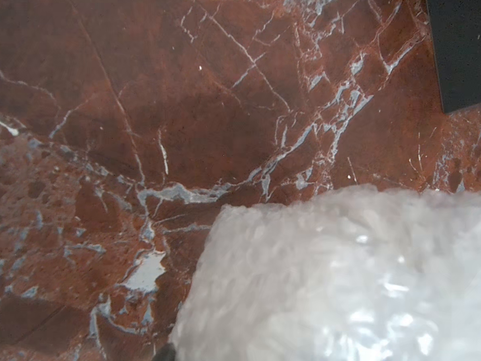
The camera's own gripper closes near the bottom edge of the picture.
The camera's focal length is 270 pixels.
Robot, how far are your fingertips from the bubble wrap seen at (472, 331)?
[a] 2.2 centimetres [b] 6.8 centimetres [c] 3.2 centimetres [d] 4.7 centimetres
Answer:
b
